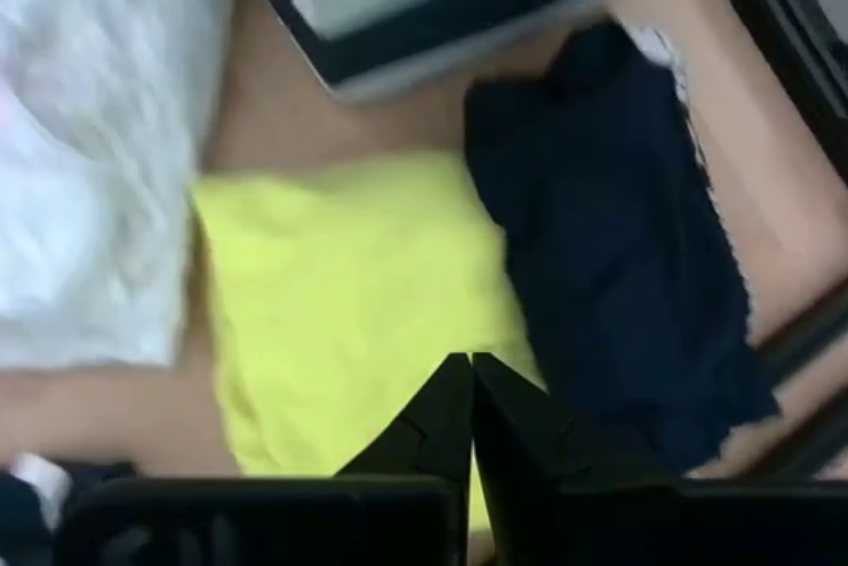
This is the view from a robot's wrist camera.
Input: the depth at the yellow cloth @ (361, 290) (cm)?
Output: Roughly 23.6 centimetres.
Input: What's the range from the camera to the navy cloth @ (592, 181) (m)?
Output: I'd estimate 0.230 metres.
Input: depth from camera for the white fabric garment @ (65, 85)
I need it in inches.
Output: Looks like 8.9 inches.
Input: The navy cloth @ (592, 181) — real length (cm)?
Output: Roughly 20.8 centimetres.
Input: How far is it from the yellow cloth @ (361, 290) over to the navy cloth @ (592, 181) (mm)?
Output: Approximately 117 millimetres.
